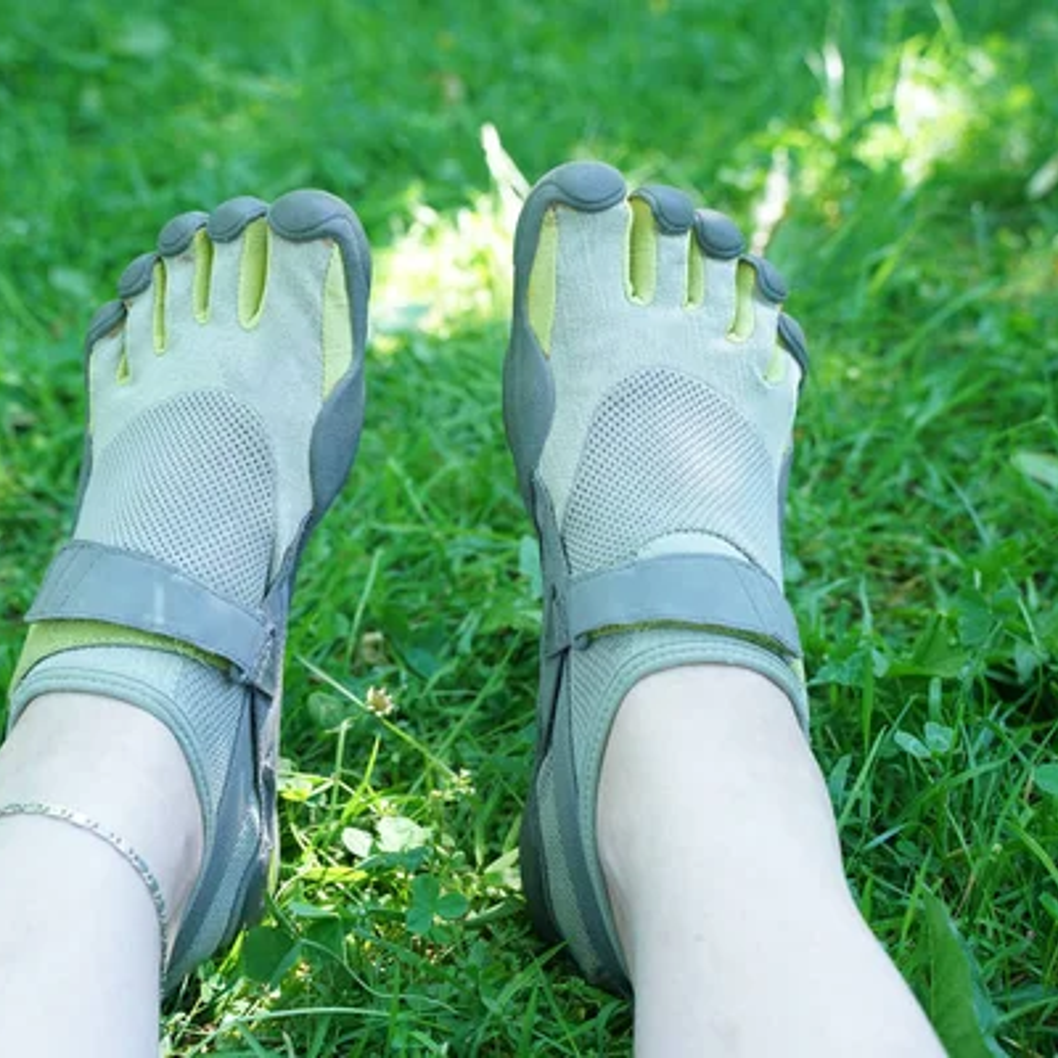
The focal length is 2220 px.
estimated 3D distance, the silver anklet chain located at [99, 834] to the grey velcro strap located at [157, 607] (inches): 4.0
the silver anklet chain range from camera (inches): 26.8
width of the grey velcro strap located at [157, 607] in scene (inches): 0.9
